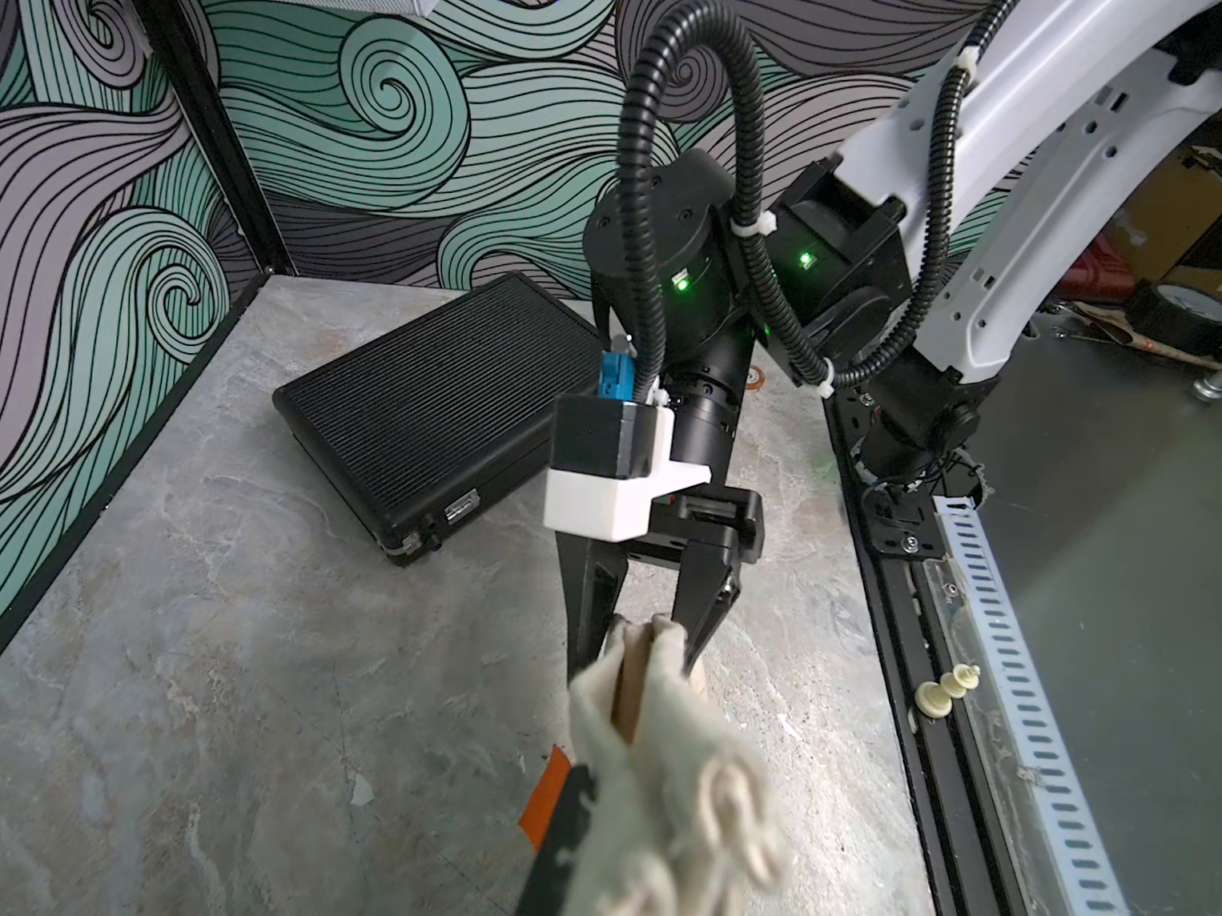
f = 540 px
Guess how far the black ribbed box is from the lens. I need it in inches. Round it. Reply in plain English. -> The estimated depth of the black ribbed box from the camera is 20 inches.
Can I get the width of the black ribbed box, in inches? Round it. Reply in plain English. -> In reality, the black ribbed box is 11 inches wide.
